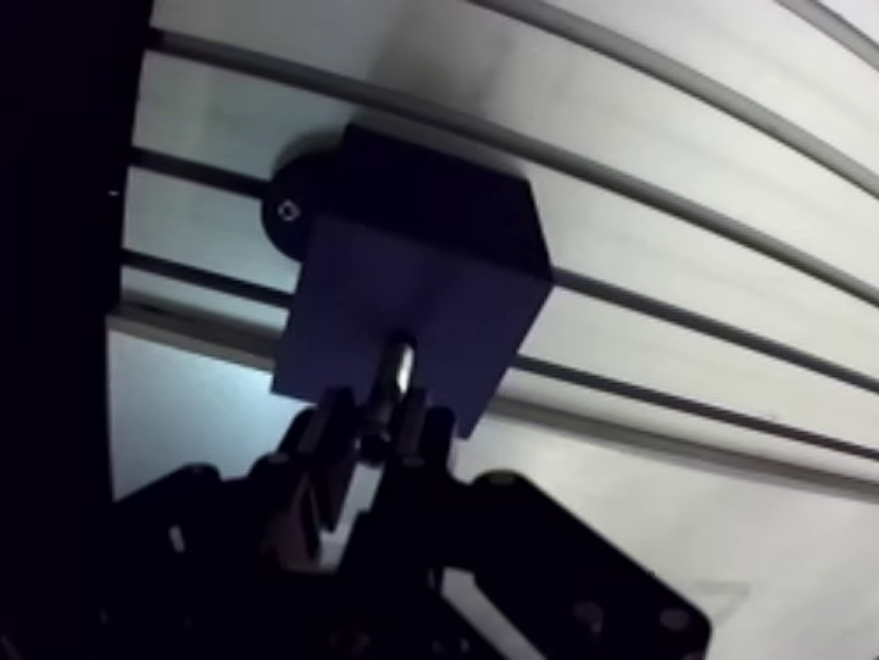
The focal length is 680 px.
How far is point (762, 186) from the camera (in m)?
0.264
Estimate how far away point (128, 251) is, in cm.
26.3
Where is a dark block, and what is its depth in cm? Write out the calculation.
Location: (425, 264)
Endpoints: (303, 257), (539, 310)
Size in pixels = √((539 - 303)² + (310 - 257)²) = 242 px
True size ≈ 7.4 cm
Depth = focal length · true size / size in pixels = 680 · 7.4 / 242 = 20.8 cm
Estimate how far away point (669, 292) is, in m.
0.296
